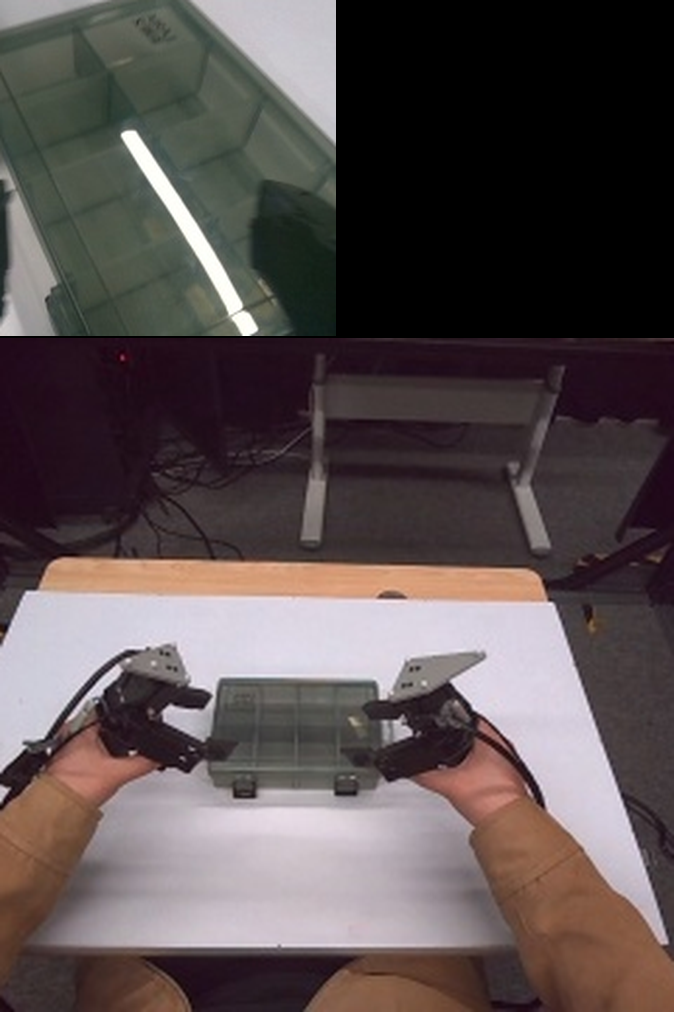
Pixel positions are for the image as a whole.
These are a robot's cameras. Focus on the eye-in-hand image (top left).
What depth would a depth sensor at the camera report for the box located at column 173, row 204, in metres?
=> 0.179
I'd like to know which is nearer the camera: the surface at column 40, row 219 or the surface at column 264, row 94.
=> surface at column 40, row 219
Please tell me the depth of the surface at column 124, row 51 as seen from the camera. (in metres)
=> 0.231
